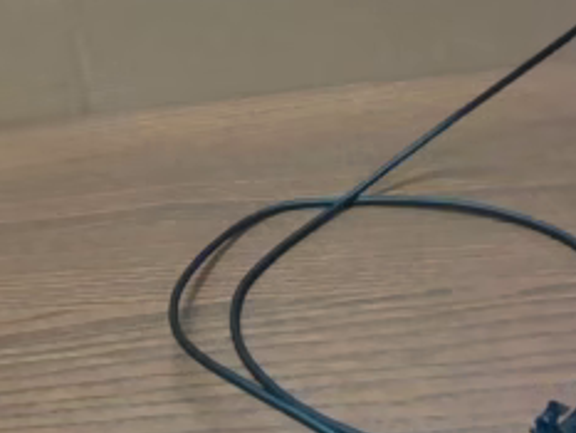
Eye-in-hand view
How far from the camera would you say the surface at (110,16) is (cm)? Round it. 60
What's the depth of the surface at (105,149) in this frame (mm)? 579
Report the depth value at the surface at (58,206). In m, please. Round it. 0.51
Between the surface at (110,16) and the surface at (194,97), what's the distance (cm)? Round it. 9
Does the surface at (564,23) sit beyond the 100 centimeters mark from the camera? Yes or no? No.
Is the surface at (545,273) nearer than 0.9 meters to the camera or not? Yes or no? Yes.
